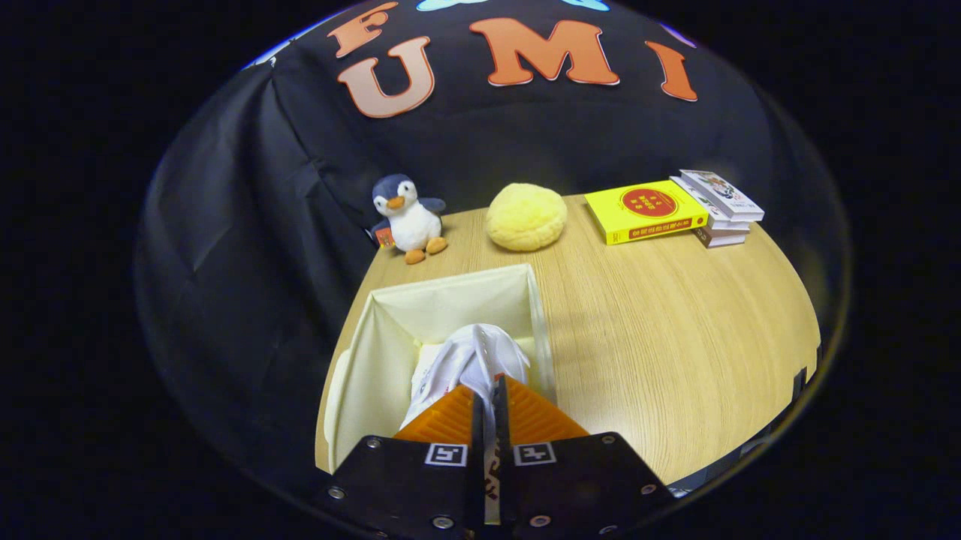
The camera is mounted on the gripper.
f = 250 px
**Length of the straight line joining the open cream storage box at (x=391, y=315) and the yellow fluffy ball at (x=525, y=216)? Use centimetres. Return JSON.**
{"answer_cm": 29.0}

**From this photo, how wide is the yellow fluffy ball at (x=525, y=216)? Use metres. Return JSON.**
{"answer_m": 0.147}

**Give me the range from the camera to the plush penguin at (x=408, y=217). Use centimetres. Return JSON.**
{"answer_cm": 49.4}

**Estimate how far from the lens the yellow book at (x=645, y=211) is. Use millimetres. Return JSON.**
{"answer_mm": 424}

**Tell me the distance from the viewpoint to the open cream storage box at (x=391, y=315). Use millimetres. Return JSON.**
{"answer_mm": 287}

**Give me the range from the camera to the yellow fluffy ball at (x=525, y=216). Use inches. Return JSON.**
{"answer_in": 16.6}

